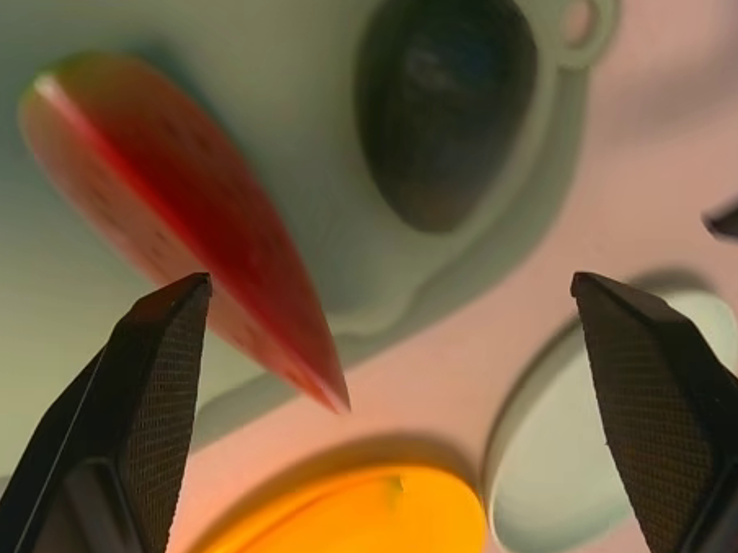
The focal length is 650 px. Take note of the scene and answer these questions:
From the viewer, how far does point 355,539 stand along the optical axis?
0.311m

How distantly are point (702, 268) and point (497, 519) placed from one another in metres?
0.182

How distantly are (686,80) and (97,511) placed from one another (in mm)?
304

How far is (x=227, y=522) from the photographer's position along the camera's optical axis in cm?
28.1

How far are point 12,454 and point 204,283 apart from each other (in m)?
0.150

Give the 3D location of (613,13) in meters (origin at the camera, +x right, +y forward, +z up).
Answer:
(0.097, 0.256, 0.105)

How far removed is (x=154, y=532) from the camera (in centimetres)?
9.1

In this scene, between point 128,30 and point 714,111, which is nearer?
point 128,30

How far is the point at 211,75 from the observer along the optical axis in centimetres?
19.5

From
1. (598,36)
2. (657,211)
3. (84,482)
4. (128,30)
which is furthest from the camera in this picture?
(657,211)

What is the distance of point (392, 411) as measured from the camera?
303 mm

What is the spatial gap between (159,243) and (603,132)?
0.682 feet

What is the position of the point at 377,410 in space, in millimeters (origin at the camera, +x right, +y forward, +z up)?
(4, 298, -61)

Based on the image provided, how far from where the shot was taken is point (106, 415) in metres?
0.083

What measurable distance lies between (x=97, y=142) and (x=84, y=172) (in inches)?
0.58

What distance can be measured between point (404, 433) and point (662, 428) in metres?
0.226

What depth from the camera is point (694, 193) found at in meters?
0.337

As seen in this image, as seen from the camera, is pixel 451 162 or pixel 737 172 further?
pixel 737 172

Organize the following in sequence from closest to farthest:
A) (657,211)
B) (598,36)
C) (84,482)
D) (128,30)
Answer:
(84,482)
(128,30)
(598,36)
(657,211)

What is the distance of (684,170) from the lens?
0.324m

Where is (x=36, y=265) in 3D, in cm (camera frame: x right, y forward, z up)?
(-10.4, 19.5, 0.4)

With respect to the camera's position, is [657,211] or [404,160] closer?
[404,160]

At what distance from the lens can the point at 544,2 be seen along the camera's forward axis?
24.0 centimetres
